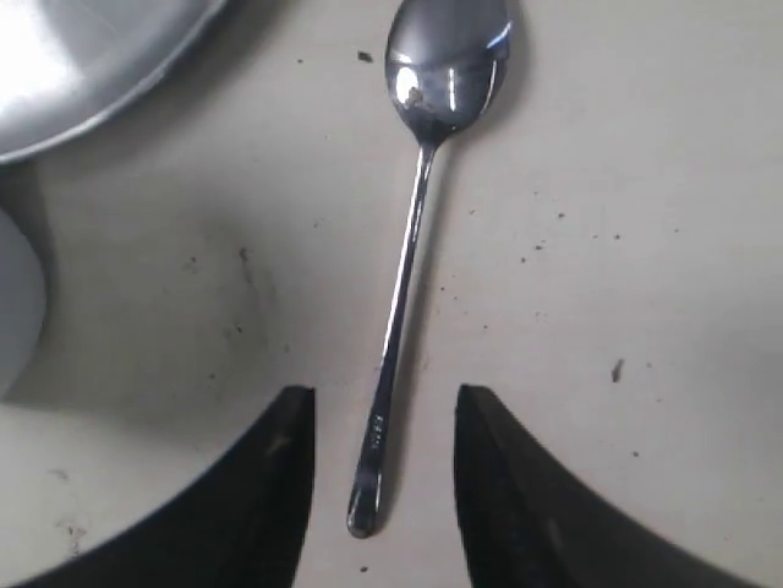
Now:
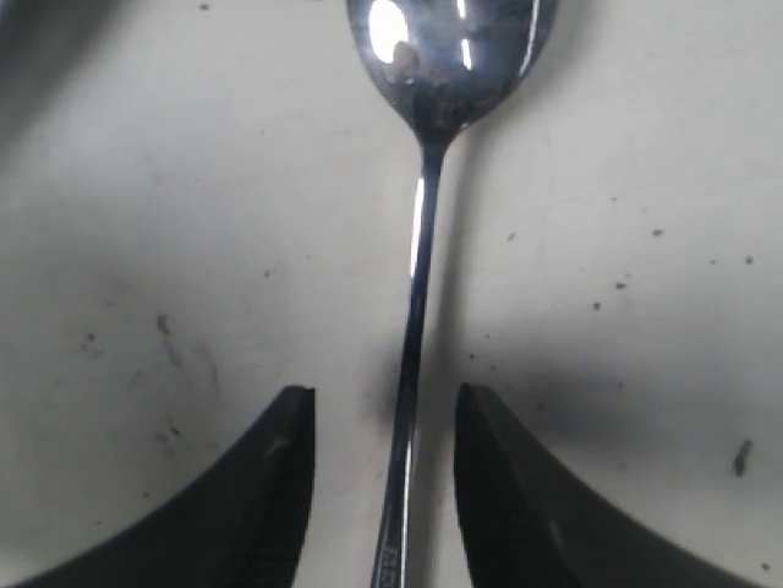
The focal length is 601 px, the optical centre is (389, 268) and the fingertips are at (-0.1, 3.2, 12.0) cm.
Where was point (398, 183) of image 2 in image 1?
[403, 173]
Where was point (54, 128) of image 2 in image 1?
[201, 124]
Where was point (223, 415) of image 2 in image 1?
[274, 320]
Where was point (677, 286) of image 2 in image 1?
[572, 250]
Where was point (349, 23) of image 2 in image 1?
[385, 78]
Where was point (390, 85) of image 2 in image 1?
[405, 111]
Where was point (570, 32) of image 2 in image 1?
[516, 90]
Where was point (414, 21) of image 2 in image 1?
[421, 76]
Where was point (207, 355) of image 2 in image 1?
[270, 277]
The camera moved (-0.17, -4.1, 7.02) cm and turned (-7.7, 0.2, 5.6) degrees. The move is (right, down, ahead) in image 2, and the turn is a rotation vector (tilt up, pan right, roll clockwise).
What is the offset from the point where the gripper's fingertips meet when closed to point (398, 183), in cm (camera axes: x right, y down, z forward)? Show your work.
In image 1: (403, 173)
Lens distortion: small
Without the rotation = (403, 173) rotated by (7.7, -0.2, -5.6) degrees = (388, 87)
Disparity in y = 87 - 183 = -96 px
Pixels from centre = 87 - 268 = -181 px
Depth = (focal length * move down - pixels from centre * move ahead) / disparity = (601 * (-4.1) - (-181) * 7.02) / (-96) = (-2464.1 - (-1270.62)) / (-96) = -1193.48 / (-96) = 12.4 cm
Right of the camera = (x - centre x) * depth / focal length = (398 - 389) * 12.4 / 601 = 0.2 cm
Down from the camera = (y - centre y) * depth / focal length = (183 - 268) * 12.4 / 601 = -1.8 cm
Offset = (right, down, depth) - fingertips = (0.2, -1.8, 12.4) - (-0.1, 3.2, 12.0) = (0.3, -5.0, 0.4) cm
Between the fingers? no
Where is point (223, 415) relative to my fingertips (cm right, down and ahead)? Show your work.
In image 1: (274, 320)
Lens distortion: small
Without the rotation = (274, 320) rotated by (7.7, -0.2, -5.6) degrees = (274, 250)
Disparity in y = 250 - 415 = -165 px
Pixels from centre = 250 - 268 = -18 px
Depth = (focal length * move down - pixels from centre * move ahead) / disparity = (601 * (-4.1) - (-18) * 7.02) / (-165) = (-2464.1 - (-126.36)) / (-165) = -2337.74 / (-165) = 14.2 cm
Right of the camera = (x - centre x) * depth / focal length = (223 - 389) * 14.2 / 601 = -3.9 cm
Down from the camera = (y - centre y) * depth / focal length = (415 - 268) * 14.2 / 601 = 3.5 cm
Offset = (right, down, depth) - fingertips = (-3.9, 3.5, 14.2) - (-0.1, 3.2, 12.0) = (-3.8, 0.3, 2.2) cm
Between the fingers? no
